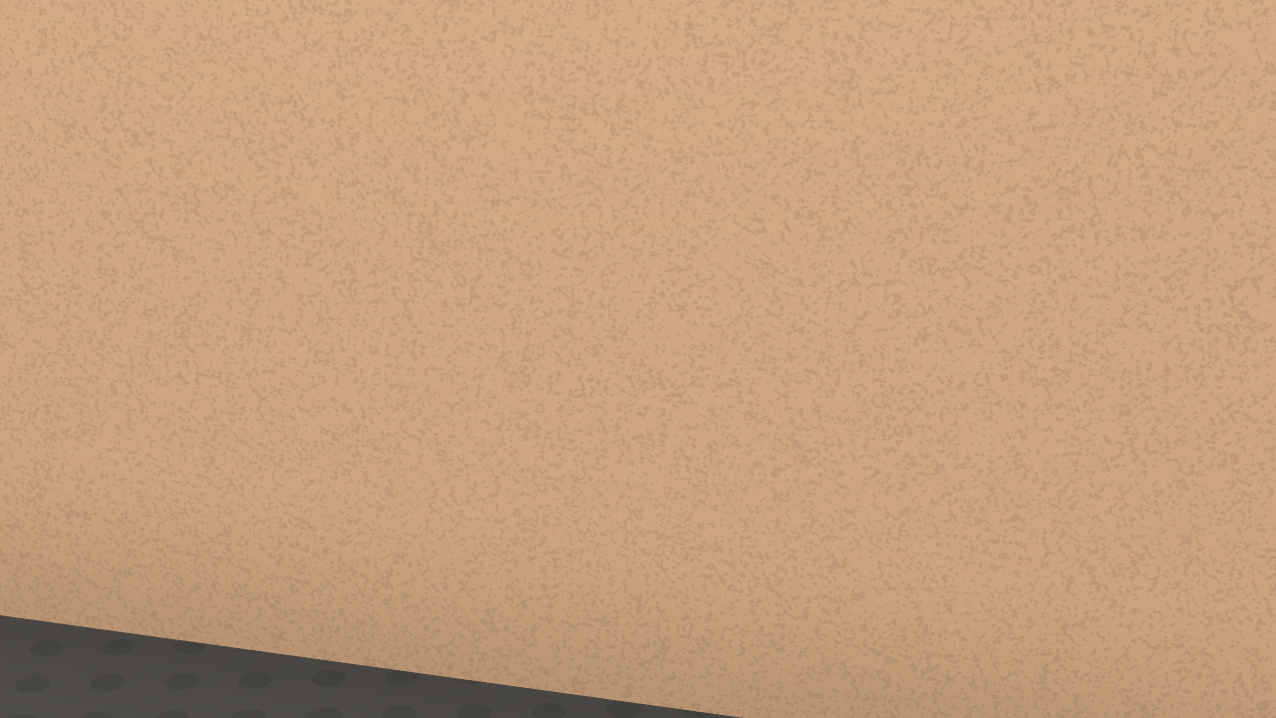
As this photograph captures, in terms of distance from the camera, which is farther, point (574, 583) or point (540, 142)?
point (574, 583)

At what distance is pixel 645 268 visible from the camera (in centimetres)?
40.6

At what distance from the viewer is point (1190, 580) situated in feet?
1.322

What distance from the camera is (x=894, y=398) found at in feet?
1.325

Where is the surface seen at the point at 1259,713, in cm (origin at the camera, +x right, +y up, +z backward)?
(11.7, -6.7, -40.9)

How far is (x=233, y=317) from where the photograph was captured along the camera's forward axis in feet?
1.412

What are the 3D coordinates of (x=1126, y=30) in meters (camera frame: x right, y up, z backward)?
(0.083, 0.056, -0.370)

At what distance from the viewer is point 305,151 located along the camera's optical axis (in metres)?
0.414

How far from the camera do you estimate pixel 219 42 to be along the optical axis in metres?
0.410

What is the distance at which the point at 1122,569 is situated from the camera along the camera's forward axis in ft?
1.330

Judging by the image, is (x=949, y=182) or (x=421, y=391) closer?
(x=949, y=182)

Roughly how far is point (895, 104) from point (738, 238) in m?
0.039

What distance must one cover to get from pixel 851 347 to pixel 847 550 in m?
0.042

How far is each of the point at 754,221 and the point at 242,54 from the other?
102 millimetres

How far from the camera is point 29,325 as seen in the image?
1.450 ft

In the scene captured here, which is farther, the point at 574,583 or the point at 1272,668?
the point at 574,583

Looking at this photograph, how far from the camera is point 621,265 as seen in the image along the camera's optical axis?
0.407 meters

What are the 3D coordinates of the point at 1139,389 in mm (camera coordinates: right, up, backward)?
(90, -5, -392)

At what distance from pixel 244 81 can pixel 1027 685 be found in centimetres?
18.8

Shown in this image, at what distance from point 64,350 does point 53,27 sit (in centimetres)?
6.7
